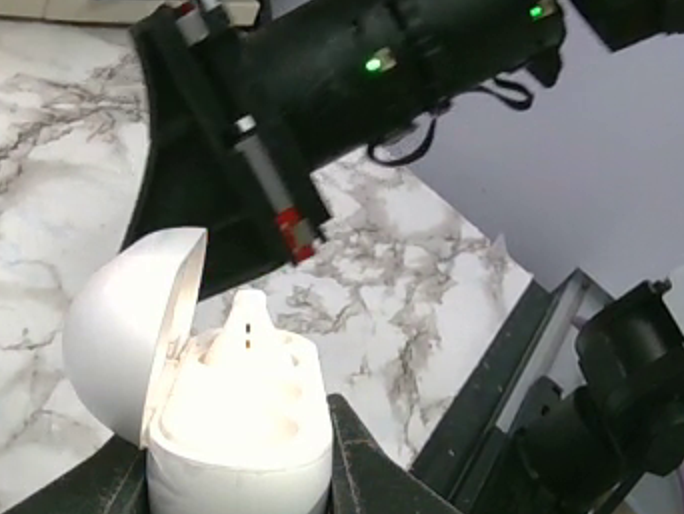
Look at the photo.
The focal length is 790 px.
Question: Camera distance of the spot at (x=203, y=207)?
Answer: It's 28.8 cm away.

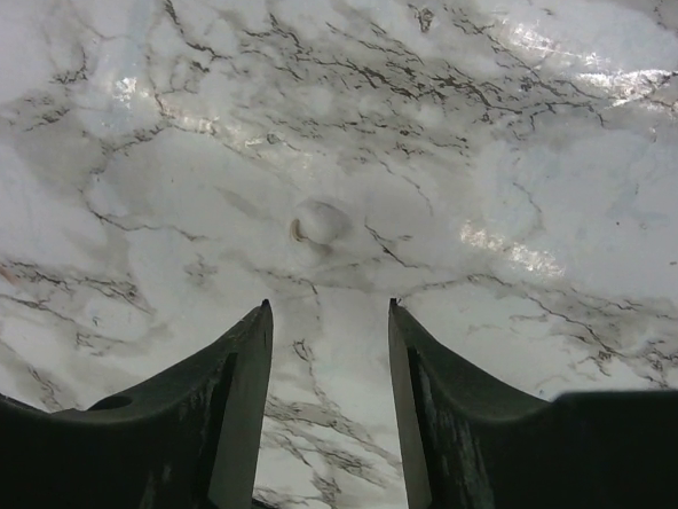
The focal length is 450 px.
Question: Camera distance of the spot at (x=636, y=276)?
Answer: It's 17.8 cm away.

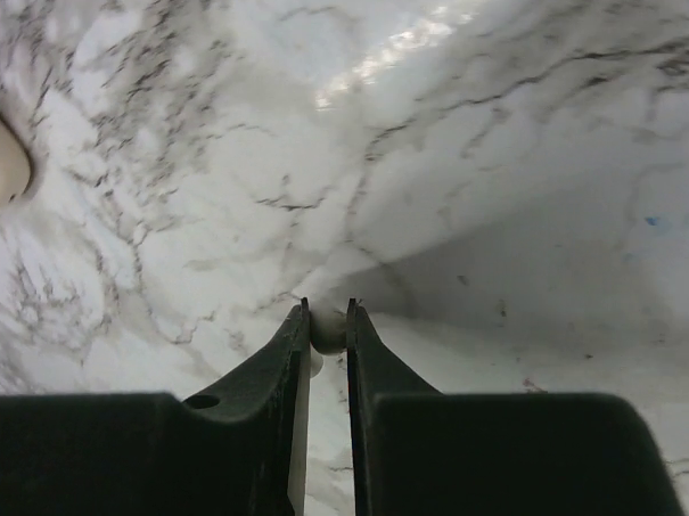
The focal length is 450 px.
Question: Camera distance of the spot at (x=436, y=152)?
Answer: It's 11.6 cm away.

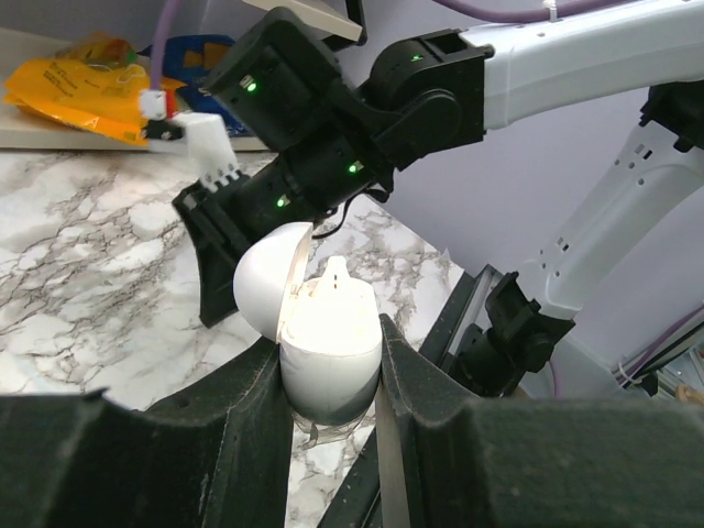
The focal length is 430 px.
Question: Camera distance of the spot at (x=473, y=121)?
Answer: It's 27.5 cm away.

